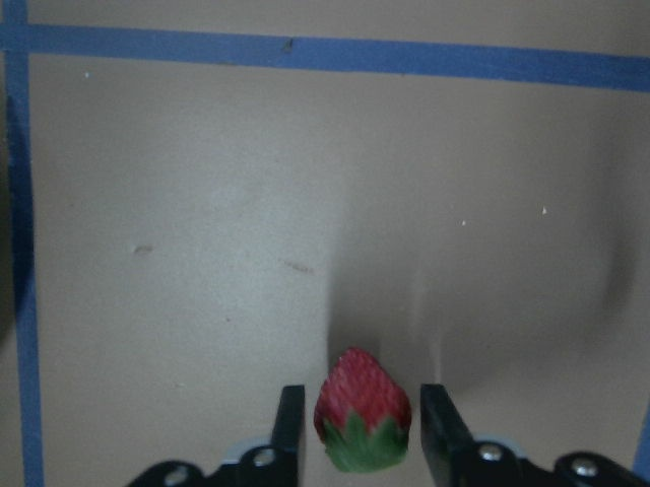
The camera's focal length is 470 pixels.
Q: Who's farther from the camera here, the surface at (384, 162) or the surface at (11, 220)?
A: The surface at (11, 220).
Q: Need depth of the surface at (528, 82) from the camera.
A: 145 mm.
Q: How far does the camera sit from the surface at (547, 343)?
A: 160 mm.
